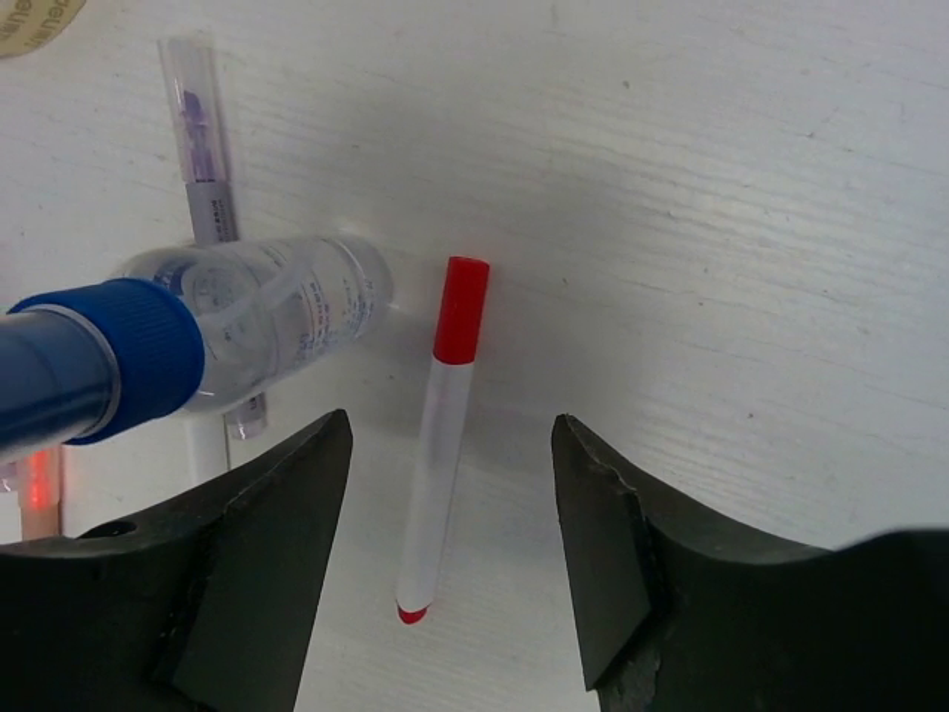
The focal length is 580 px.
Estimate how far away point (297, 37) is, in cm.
16.5
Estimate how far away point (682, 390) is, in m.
0.172
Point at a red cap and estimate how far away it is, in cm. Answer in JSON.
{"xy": [463, 312], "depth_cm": 17.1}
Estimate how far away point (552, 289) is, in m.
0.171
